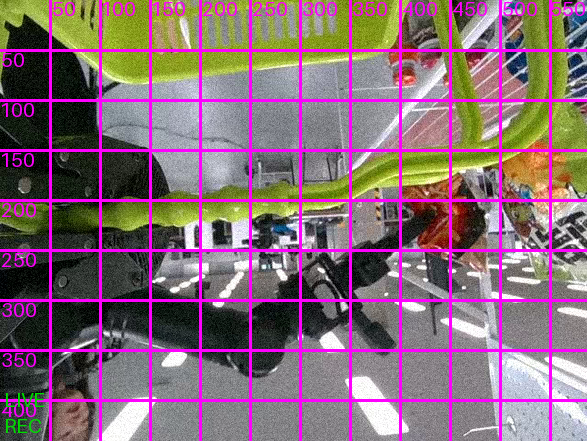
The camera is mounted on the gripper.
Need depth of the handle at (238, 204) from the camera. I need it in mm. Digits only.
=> 145
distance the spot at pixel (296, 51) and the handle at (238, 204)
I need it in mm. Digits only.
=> 220
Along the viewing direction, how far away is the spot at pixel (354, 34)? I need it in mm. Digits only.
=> 299
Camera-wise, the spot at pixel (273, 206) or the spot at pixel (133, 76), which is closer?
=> spot at pixel (273, 206)
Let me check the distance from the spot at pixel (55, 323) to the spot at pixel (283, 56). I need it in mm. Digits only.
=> 375
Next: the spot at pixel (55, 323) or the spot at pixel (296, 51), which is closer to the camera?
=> spot at pixel (296, 51)
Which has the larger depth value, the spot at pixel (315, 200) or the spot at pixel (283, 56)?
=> spot at pixel (283, 56)
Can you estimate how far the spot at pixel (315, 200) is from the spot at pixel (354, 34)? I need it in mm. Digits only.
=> 213
